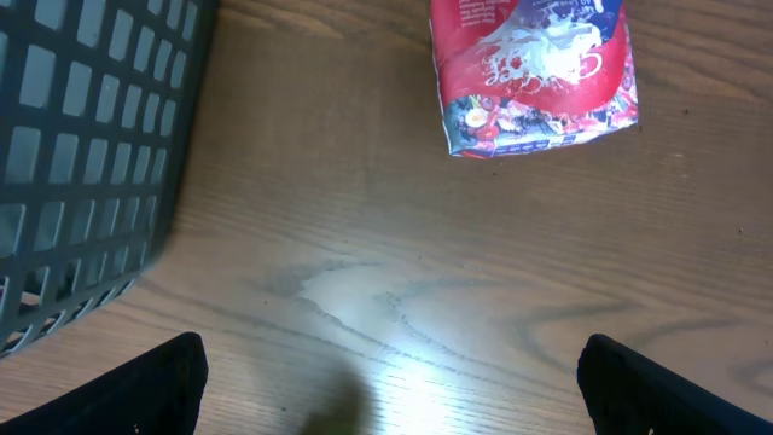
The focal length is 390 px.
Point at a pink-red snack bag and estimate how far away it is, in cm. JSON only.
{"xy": [535, 58], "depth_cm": 26.2}
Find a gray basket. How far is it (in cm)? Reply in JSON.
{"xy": [103, 58], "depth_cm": 21.0}
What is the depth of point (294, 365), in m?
0.350
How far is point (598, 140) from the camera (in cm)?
32.3
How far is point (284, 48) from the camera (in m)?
0.334
